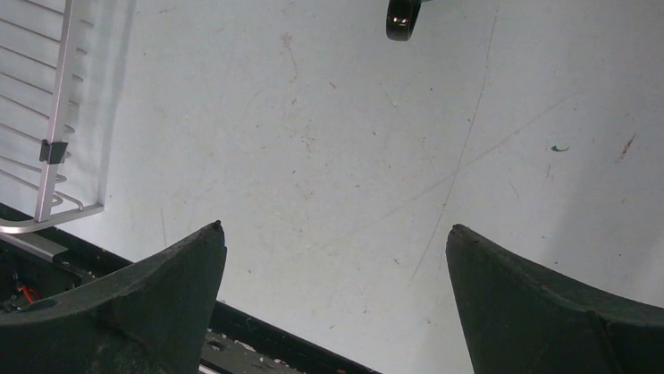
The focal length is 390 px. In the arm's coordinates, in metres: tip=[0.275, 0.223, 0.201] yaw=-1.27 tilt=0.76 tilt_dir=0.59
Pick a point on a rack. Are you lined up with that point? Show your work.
Rack: pixel (21, 51)
Going straight down, the gripper lands at: (393, 171)
Offset right in the image ≈ -0.386 m
Offset up in the image ≈ 0.113 m
Image right, in the arm's axes = (cos(yaw), sin(yaw)) = (cos(-1.27), sin(-1.27)) = (0.296, -0.955)
Image up, in the arm's axes = (-sin(yaw), cos(yaw)) = (0.955, 0.296)
Move = offset right × image right + offset up × image up = -0.386 × (0.296, -0.955) + 0.113 × (0.955, 0.296) = (-0.006, 0.402) m
Target = tip + move = (0.275, 0.223) + (-0.006, 0.402) = (0.269, 0.625) m
Distance to move = √((-0.006)² + 0.402²) = 0.402 m
Lined up (within 0.02 m)? 0.402 ≥ 0.02, so no
